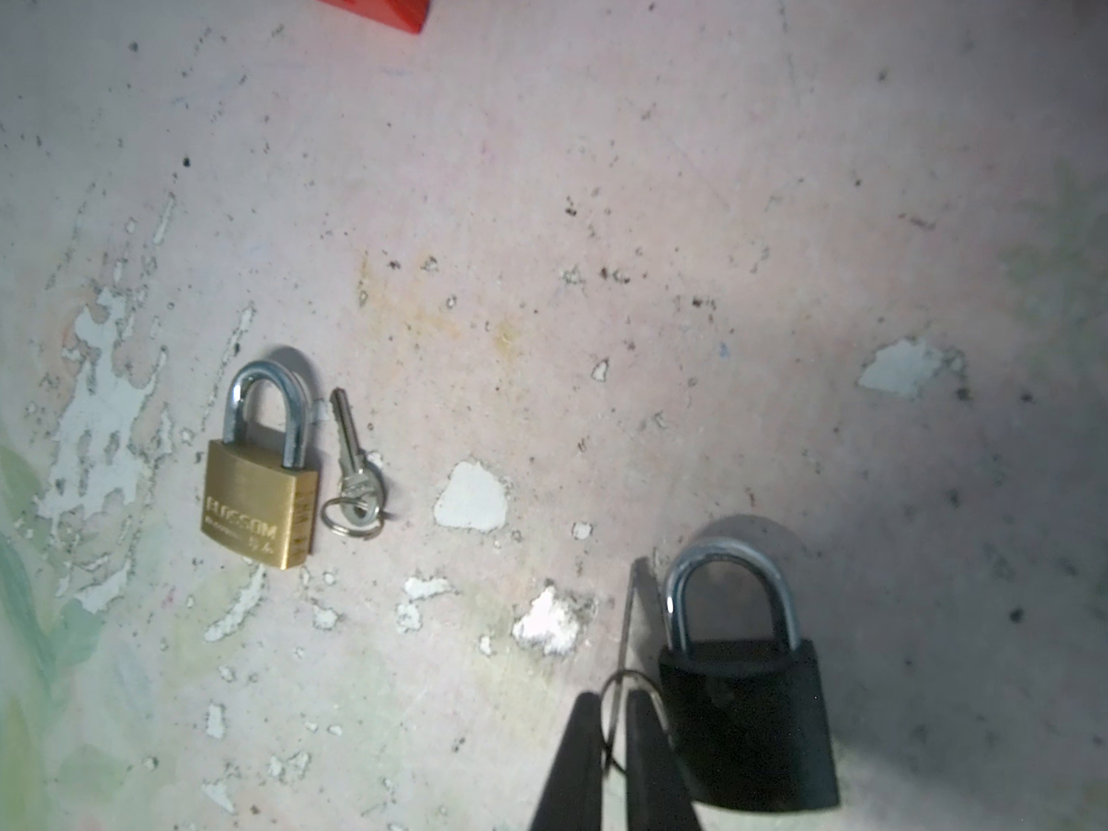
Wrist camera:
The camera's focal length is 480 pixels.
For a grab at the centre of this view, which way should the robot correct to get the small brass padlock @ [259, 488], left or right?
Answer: left
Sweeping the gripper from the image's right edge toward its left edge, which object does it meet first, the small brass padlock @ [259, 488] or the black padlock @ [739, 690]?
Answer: the black padlock
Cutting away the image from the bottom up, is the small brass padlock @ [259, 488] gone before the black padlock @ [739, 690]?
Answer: no
